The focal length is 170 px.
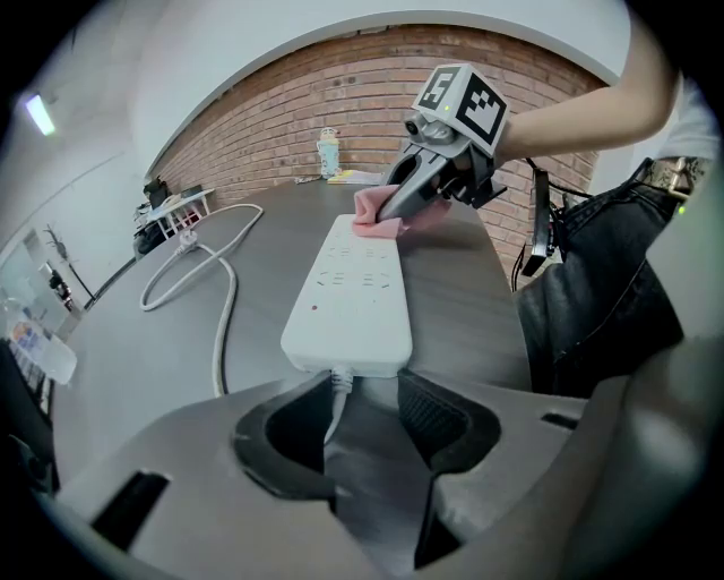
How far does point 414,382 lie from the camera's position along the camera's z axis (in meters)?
0.079

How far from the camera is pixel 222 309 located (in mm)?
156

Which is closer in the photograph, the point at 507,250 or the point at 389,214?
the point at 389,214

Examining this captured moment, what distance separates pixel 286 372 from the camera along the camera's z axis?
0.115 m

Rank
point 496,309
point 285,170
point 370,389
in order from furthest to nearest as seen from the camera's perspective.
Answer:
point 285,170
point 496,309
point 370,389

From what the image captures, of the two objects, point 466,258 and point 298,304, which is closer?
point 298,304

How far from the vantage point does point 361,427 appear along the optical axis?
0.288 ft

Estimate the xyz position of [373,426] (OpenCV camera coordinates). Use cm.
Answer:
(0.7, 8.6, 8.8)

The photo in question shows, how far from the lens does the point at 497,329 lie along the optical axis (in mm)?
135

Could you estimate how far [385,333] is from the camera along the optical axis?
0.345ft

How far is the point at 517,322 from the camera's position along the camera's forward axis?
0.139 metres

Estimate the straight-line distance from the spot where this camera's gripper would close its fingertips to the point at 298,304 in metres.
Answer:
0.071

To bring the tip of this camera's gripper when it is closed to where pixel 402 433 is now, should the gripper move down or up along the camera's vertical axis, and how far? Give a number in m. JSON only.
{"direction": "down", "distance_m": 0.035}

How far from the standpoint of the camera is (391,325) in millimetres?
110

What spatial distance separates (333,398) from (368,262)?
117 millimetres

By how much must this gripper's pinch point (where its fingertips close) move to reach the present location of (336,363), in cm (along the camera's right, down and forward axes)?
(-2.6, -0.2, 0.0)

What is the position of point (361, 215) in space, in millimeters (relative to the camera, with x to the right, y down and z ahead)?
(-1, -83, 189)

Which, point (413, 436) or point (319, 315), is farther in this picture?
point (319, 315)

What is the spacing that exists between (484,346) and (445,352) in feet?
0.129

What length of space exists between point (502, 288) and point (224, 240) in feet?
1.544

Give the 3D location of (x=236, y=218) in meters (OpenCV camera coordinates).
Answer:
(-0.335, -0.186, 0.377)

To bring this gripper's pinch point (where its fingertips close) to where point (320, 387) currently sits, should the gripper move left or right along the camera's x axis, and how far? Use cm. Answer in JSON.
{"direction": "left", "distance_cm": 2.9}

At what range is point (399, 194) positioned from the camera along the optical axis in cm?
17.4

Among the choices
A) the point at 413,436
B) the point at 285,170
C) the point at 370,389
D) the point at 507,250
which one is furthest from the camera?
the point at 285,170

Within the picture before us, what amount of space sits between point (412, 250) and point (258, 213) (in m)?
0.384

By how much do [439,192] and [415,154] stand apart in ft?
0.189

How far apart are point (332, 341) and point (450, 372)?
0.091 m
